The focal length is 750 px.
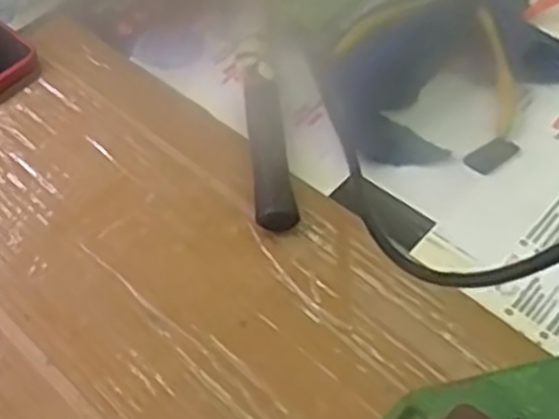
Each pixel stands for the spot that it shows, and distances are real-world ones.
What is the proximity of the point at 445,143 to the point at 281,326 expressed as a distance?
17.3cm

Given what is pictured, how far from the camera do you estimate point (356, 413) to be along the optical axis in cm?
40.9

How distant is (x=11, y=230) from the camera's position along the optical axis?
43.8cm

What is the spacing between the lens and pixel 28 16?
0.551 metres

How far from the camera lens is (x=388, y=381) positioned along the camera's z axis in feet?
1.385

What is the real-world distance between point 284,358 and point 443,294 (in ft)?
0.325

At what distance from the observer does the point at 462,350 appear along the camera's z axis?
0.439 meters

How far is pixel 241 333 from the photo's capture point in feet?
1.382

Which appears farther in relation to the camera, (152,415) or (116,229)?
(116,229)

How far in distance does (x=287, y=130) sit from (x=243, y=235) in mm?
88

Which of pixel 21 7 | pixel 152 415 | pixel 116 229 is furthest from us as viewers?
pixel 21 7

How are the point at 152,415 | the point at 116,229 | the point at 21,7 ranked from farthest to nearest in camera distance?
the point at 21,7, the point at 116,229, the point at 152,415

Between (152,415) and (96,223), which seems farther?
(96,223)

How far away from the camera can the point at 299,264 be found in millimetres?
451

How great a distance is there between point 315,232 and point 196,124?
0.108m

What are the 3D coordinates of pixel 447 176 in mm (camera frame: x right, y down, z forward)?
(97, -22, 502)

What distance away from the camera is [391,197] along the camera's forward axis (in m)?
0.481

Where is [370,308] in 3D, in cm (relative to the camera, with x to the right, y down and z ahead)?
(4.6, 5.4, 44.5)

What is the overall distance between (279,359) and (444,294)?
0.335 feet

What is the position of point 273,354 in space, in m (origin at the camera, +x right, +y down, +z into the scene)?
(-0.006, 0.077, 0.418)

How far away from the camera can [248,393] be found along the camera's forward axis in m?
0.406

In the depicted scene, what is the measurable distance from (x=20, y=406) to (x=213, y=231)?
152 millimetres
